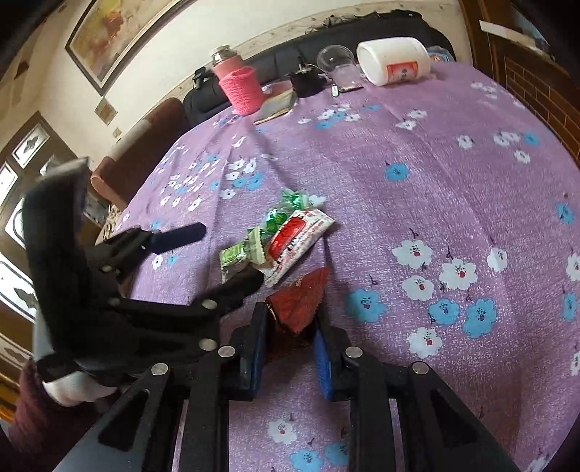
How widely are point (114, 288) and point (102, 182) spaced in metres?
1.420

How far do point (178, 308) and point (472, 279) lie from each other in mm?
178

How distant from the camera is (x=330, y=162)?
21.7 cm

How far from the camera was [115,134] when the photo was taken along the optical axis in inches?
69.72

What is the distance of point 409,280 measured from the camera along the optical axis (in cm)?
12.6

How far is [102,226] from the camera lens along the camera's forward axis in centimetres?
245.0

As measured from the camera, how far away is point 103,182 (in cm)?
98.0

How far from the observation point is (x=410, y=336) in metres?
0.108

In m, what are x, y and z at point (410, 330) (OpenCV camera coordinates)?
(0.073, 0.047, 0.110)

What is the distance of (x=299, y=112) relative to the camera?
1.081 ft

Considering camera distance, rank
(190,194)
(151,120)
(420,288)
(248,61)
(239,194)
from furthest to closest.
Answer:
(151,120) > (248,61) > (190,194) > (239,194) > (420,288)

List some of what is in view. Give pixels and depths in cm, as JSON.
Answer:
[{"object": "green packet", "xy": [236, 256], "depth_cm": 18.6}, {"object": "dark red packet", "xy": [300, 301], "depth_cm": 11.0}]

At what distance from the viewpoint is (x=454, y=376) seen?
0.269 ft

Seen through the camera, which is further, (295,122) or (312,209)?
(295,122)

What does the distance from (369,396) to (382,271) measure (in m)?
0.099

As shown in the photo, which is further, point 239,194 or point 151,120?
point 151,120

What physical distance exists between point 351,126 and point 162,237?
0.247 m

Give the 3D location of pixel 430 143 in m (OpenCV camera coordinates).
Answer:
(0.147, -0.109, 0.172)
